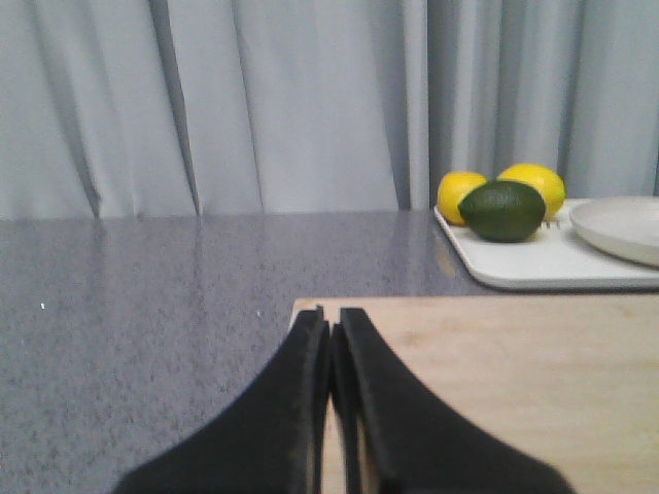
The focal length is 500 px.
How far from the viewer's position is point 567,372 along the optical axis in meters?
0.28

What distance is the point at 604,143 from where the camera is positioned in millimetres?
697

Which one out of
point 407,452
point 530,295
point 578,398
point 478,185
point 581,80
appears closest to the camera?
point 407,452

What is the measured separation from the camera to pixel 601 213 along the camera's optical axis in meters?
0.60

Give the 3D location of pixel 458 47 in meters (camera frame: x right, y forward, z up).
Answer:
(0.169, 0.669, 0.232)

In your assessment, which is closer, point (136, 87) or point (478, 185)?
point (478, 185)

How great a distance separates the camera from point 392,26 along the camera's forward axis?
0.65 metres

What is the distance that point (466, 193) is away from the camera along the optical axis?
1.895 feet

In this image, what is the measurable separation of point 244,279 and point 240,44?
1.069ft

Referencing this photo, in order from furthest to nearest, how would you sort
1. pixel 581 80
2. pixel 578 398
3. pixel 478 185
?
pixel 581 80 > pixel 478 185 > pixel 578 398

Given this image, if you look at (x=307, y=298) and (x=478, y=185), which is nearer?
(x=307, y=298)

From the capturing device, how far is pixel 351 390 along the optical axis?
93mm

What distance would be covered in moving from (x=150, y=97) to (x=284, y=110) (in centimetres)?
16.9

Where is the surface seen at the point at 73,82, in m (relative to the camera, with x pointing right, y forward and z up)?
(-0.322, 0.638, 0.177)

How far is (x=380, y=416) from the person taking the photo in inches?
2.89

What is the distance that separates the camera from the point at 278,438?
67 mm

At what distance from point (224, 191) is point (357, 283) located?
304mm

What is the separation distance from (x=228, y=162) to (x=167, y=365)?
0.39 meters

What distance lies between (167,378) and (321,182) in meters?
0.42

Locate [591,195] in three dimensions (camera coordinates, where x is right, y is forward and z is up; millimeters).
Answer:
(371, 723, 41)

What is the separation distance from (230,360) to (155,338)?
0.07 m

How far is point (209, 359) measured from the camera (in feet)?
1.10

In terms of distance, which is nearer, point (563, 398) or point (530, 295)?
point (563, 398)
